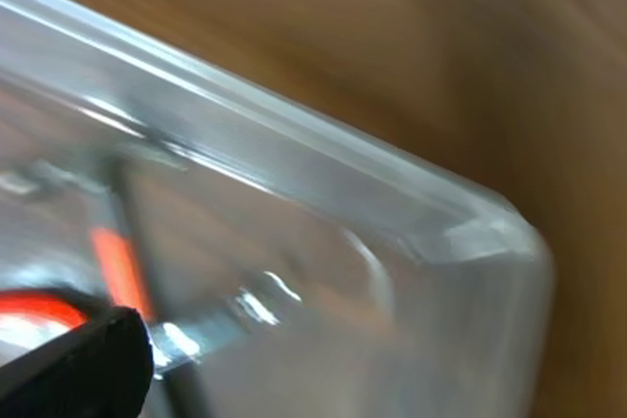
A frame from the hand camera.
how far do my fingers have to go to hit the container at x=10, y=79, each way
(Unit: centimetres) left by 17.4 / up by 0.1 / forward by 16.1
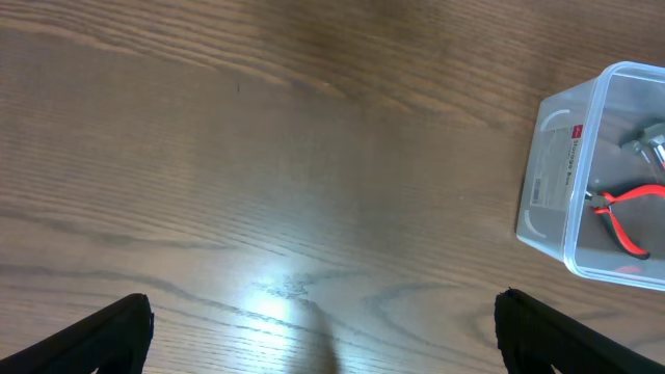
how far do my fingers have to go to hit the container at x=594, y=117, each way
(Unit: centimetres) right by 22.3 / up by 0.3 / forward by 21.5
